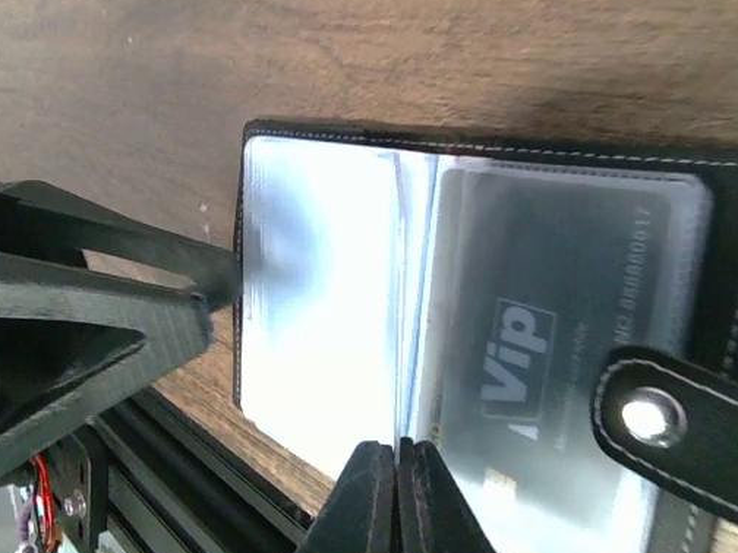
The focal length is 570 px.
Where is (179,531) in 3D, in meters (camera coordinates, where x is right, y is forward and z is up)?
(-0.087, 0.264, -0.117)

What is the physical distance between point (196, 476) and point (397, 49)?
201 millimetres

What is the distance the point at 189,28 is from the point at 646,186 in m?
0.184

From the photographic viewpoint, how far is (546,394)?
0.124 meters

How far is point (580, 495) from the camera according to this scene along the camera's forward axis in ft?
0.396

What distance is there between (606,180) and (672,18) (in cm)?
3.3

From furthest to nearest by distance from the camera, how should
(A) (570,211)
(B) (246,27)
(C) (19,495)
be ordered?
(C) (19,495), (B) (246,27), (A) (570,211)

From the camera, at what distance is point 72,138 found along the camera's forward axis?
12.06 inches

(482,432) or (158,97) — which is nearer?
(482,432)

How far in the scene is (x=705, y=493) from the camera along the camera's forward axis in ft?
0.292

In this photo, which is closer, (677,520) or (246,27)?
(677,520)

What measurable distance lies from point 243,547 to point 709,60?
0.747 feet

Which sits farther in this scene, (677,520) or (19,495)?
(19,495)

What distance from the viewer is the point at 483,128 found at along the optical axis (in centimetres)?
13.6

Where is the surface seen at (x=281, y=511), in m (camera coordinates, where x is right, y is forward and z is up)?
(-0.033, 0.216, -0.088)

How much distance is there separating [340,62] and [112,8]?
0.158m

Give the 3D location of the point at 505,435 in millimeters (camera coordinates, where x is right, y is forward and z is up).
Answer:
(32, 132, -37)

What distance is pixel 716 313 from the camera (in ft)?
0.331

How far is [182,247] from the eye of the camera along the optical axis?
0.173 m

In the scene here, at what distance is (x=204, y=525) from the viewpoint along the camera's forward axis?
247 mm

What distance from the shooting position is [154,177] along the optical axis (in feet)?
0.818

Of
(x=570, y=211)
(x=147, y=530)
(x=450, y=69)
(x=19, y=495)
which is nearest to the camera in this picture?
(x=570, y=211)

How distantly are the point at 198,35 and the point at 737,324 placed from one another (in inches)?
7.94
